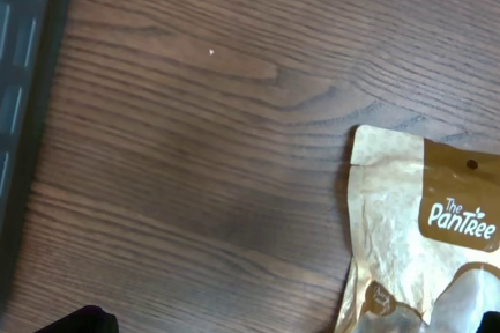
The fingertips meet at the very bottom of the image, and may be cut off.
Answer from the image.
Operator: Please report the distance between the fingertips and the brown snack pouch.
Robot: 170 millimetres.
